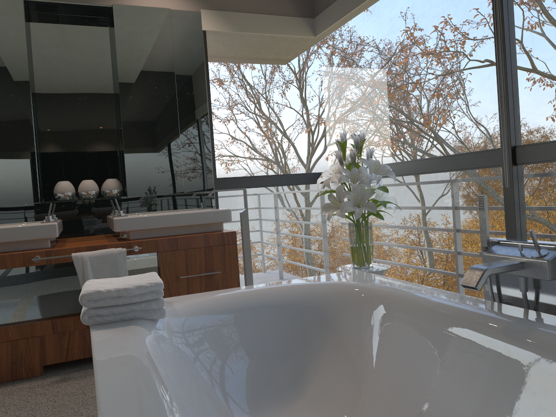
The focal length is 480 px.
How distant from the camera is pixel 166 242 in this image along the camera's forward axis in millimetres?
2992

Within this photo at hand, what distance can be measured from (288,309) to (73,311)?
1.43 metres

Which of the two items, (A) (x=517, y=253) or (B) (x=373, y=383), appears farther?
(B) (x=373, y=383)

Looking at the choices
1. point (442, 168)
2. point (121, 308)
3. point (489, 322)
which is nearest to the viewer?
point (489, 322)

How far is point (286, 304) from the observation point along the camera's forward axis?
85.6 inches

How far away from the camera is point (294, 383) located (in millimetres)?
2040

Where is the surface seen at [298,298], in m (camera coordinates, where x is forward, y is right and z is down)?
(2.19, 0.09, 0.43)

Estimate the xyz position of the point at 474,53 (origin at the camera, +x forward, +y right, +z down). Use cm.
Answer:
(429, 175, -134)

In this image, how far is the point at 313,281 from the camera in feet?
7.56

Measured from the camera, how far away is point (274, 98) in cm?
646

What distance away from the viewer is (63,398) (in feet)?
7.80

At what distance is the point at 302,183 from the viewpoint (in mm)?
3887

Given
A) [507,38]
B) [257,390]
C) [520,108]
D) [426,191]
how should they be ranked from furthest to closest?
[426,191], [520,108], [507,38], [257,390]

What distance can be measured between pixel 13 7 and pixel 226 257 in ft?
6.88

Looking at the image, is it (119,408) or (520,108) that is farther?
(520,108)

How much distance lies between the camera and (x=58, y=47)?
3.39 metres

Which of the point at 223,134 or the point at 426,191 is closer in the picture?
the point at 426,191

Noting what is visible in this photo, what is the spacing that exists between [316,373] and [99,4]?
9.19 feet

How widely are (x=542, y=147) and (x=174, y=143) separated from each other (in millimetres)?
2337

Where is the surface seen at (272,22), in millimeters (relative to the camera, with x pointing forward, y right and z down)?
(3776, -45, -1421)

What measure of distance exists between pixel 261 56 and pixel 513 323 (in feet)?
28.7

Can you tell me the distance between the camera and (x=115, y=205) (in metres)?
3.32

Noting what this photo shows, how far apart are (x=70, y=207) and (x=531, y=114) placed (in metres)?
3.47
